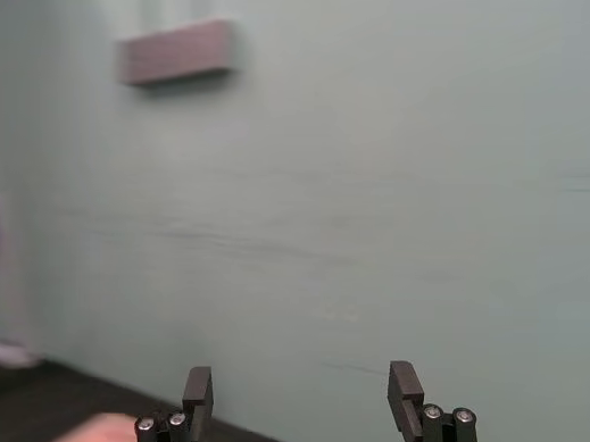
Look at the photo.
Seen from the camera, point x=75, y=174 lies at a depth of 1.049 m.
distance from point x=516, y=322 to point x=368, y=30 is roughly 0.481 m
The camera depth at point x=141, y=101 is 0.924 m.
In camera coordinates, point x=516, y=322 has a depth of 0.639 m.
distance from point x=412, y=57 to point x=141, y=101 is roughly 0.558 m
Point x=260, y=400 lies at roughly 0.871 m from the camera.
Seen from the camera, point x=175, y=259 lies further off than point x=412, y=57 by about 0.263 m.
The photo places point x=368, y=30 at a depth of 0.689 m.
